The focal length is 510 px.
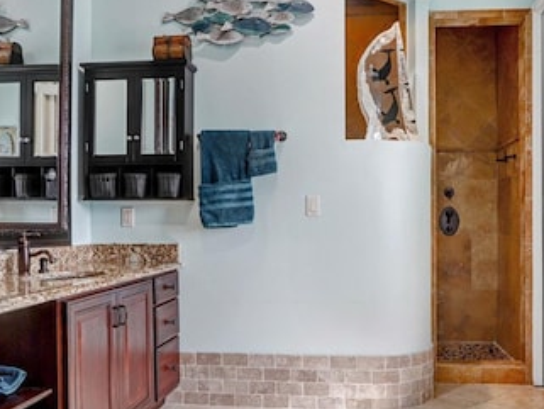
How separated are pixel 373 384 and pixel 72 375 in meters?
1.66

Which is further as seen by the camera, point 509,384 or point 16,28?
point 509,384

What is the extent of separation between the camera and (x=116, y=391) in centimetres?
248

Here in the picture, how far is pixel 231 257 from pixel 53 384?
4.18ft

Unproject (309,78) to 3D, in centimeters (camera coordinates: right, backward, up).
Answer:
(24, -309, 75)

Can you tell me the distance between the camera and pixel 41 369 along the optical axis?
213cm

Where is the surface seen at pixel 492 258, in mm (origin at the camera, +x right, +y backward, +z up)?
(1853, -4095, -455)

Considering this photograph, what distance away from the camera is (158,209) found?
326 centimetres

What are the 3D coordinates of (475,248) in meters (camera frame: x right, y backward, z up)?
(1.71, -4.12, -0.37)

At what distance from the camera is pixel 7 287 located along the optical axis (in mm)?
2140

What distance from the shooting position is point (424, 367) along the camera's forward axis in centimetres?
305

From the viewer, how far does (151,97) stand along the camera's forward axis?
10.2 feet

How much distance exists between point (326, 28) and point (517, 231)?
192cm

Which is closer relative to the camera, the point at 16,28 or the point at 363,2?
the point at 16,28

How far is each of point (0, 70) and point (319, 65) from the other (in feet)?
5.41

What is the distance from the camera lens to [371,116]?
306cm

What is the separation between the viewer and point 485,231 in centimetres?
410

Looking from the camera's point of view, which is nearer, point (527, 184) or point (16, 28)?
point (16, 28)

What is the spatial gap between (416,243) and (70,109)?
2185mm

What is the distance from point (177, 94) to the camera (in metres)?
3.09

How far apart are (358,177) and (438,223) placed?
1.42 meters
